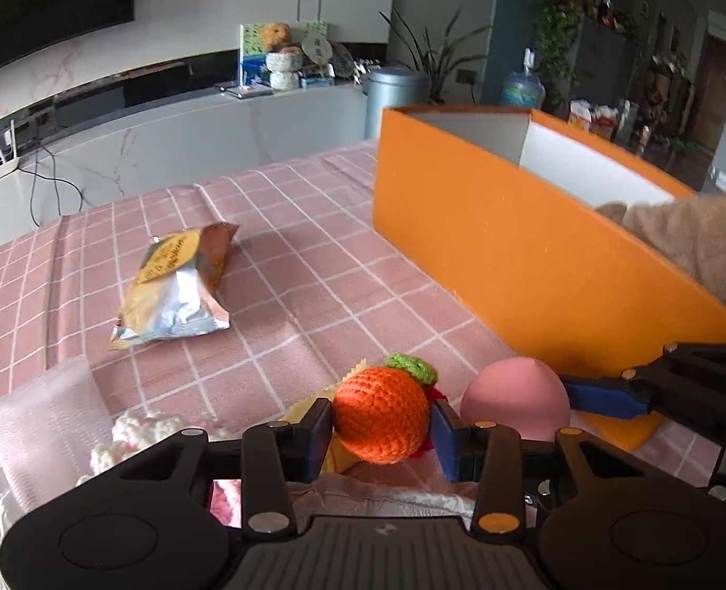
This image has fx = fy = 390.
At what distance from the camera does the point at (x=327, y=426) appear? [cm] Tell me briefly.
Looks like 13.0 centimeters.
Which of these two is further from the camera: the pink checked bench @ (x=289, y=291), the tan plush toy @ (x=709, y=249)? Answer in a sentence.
The pink checked bench sits farther back.
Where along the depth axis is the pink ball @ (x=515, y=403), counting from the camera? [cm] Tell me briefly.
Approximately 15.3 centimeters.
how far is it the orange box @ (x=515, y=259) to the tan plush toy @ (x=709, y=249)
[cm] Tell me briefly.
Around 12.4 centimeters, point to point.
